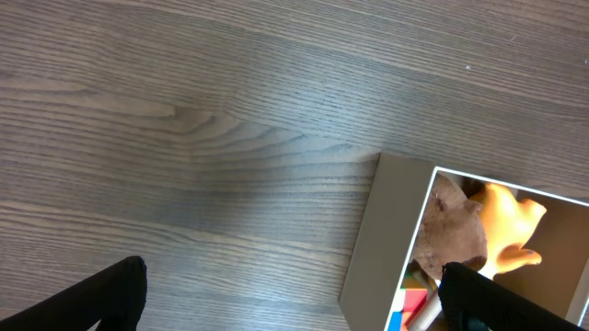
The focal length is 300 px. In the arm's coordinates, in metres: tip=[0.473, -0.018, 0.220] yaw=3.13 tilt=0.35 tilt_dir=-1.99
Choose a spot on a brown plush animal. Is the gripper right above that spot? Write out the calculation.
Brown plush animal: pixel (451, 240)
Going straight down, the gripper lands at: (263, 170)
Offset right in the picture ≈ 0.145 m
Offset up in the picture ≈ -0.042 m
Picture right, in the arm's axes = (cos(yaw), sin(yaw)) = (cos(3.13), sin(3.13)) = (-1.000, 0.012)
Picture up, in the arm's axes = (-sin(yaw), cos(yaw)) = (-0.012, -1.000)
Move = offset right * picture right + offset up * picture up = 0.145 * (-1.000, 0.012) + (-0.042) * (-0.012, -1.000) = (-0.144, 0.044) m
Target = tip + move = (0.473, -0.018) + (-0.144, 0.044) = (0.329, 0.026) m
Length of the move = sqrt((-0.144)^2 + 0.044^2) = 0.151 m
Lined up (within 0.02 m)? 0.151 >= 0.02, so no
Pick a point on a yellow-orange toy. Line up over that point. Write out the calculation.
Yellow-orange toy: pixel (510, 217)
Going straight down, the gripper lands at: (263, 170)
Offset right in the picture ≈ 0.238 m
Offset up in the picture ≈ -0.039 m
Picture right, in the arm's axes = (cos(yaw), sin(yaw)) = (cos(3.13), sin(3.13)) = (-1.000, 0.012)
Picture up, in the arm's axes = (-sin(yaw), cos(yaw)) = (-0.012, -1.000)
Move = offset right * picture right + offset up * picture up = 0.238 * (-1.000, 0.012) + (-0.039) * (-0.012, -1.000) = (-0.238, 0.042) m
Target = tip + move = (0.473, -0.018) + (-0.238, 0.042) = (0.235, 0.024) m
Length of the move = sqrt((-0.238)^2 + 0.042^2) = 0.242 m
Already lined up (within 0.02 m)? 0.242 >= 0.02, so no
